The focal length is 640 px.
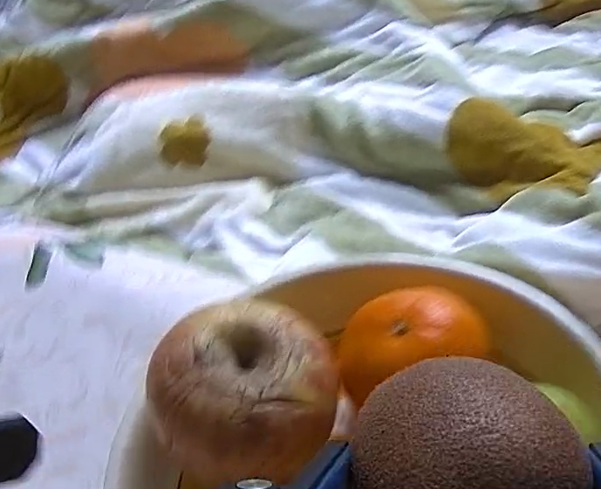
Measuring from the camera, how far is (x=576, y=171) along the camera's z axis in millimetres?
559

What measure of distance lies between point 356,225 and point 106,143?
1.082ft

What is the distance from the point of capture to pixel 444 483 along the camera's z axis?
0.106 m

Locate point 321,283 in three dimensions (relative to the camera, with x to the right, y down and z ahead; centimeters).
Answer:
(0.9, 1.6, 27.7)

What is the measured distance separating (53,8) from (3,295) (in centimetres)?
80.6

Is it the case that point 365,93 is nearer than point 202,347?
No

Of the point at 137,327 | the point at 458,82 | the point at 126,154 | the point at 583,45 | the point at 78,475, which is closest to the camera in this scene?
the point at 78,475

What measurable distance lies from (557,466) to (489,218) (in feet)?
1.482

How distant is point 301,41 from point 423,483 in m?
0.789

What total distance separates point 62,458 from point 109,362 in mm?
55

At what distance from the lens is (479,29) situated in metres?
0.871

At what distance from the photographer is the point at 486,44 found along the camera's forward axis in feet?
2.794

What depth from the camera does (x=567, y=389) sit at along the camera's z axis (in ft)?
0.733

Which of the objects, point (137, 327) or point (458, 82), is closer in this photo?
point (137, 327)

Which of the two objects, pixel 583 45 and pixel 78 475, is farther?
pixel 583 45

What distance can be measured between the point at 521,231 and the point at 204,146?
14.62 inches

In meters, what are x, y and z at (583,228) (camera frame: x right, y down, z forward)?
(0.214, -0.015, 0.465)

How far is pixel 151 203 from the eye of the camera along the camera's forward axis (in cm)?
69.7

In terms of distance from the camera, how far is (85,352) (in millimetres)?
317

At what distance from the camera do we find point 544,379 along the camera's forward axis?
9.21 inches

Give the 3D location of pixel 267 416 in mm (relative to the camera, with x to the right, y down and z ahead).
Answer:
(-12, 53, 202)

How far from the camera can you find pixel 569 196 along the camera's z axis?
50.5cm

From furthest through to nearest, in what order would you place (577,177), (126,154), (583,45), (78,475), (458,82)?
(583,45)
(126,154)
(458,82)
(577,177)
(78,475)
